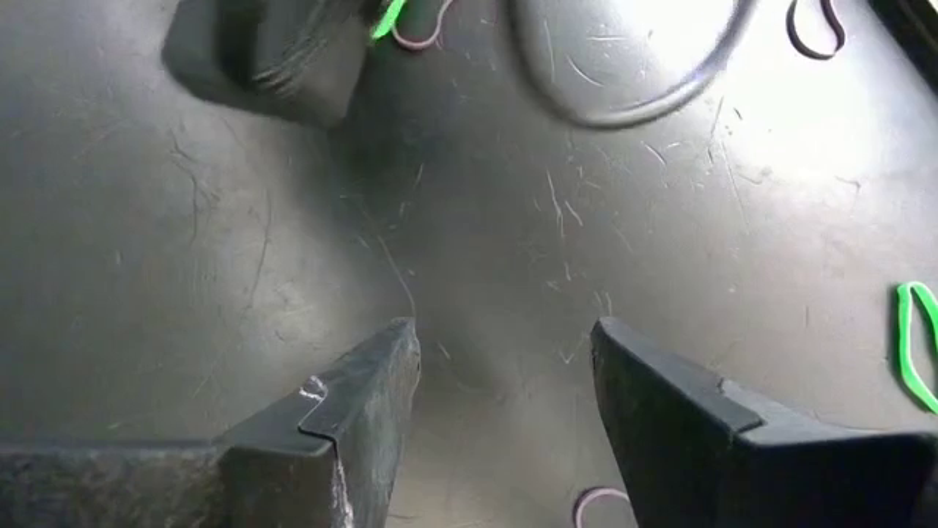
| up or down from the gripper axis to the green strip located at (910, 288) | down |
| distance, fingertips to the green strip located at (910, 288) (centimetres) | 31.5 |
